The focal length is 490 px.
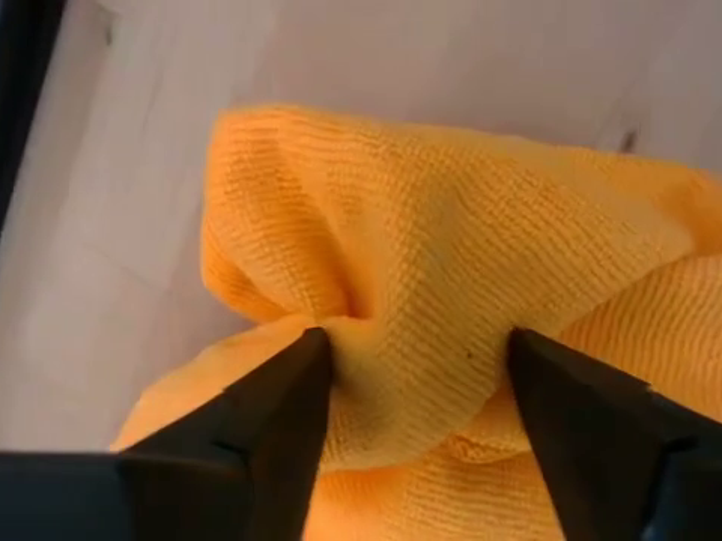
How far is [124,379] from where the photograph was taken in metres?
0.183

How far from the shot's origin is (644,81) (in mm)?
122

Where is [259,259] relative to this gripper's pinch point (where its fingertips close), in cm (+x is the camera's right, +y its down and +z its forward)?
(-3.7, -2.3, 0.1)

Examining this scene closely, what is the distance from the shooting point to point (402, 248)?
0.304 ft

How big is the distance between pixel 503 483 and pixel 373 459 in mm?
31

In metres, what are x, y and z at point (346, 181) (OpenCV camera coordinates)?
(-0.003, -0.018, 0.099)

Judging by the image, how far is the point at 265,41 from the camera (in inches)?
5.68

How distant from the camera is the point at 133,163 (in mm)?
163

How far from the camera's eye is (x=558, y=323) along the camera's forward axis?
9.7 cm

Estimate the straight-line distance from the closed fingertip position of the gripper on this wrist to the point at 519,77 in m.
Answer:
0.080

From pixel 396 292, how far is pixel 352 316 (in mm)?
18

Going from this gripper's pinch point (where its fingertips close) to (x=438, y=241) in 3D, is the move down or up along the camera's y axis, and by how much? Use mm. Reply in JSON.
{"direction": "up", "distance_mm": 26}

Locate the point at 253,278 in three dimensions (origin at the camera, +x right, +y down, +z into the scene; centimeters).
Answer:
(-2.5, 0.2, 11.5)

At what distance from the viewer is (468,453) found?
0.354 ft

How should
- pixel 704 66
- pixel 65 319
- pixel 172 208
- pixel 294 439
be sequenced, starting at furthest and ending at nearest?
pixel 65 319, pixel 172 208, pixel 704 66, pixel 294 439

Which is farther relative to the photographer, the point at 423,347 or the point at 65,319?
the point at 65,319

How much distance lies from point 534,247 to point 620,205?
0.071ft

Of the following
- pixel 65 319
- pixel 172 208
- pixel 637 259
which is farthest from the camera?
pixel 65 319

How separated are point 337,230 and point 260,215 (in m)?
0.018

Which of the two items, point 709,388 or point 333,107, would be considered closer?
point 709,388

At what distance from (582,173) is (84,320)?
173mm

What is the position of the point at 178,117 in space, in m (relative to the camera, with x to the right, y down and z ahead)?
(-0.058, -0.048, 0.156)

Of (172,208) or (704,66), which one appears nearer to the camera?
(704,66)

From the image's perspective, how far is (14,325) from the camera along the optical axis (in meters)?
0.190

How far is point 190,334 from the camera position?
0.563 ft

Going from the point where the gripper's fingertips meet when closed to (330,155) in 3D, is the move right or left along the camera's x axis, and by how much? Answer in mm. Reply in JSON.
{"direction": "left", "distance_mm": 20}

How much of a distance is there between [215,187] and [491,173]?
2.37 inches
